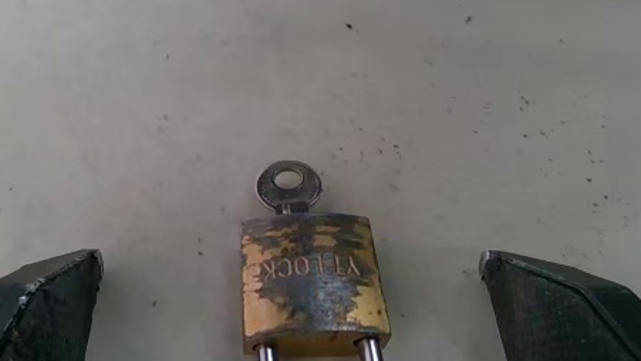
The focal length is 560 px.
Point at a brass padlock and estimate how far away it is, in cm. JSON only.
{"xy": [314, 303], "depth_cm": 9.0}
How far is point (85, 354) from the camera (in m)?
0.094
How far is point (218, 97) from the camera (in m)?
0.127
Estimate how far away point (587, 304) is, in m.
0.072
